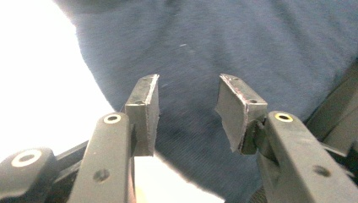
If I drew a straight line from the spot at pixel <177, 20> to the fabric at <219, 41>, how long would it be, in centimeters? ~5.0 cm
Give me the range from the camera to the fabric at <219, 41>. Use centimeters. ~19.5 cm
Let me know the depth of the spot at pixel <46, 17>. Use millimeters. ~170 mm
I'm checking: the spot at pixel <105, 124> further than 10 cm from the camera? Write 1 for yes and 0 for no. 0
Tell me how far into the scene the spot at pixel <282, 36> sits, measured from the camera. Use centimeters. ~21.6 cm
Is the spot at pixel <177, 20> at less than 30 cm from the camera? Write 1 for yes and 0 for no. 1
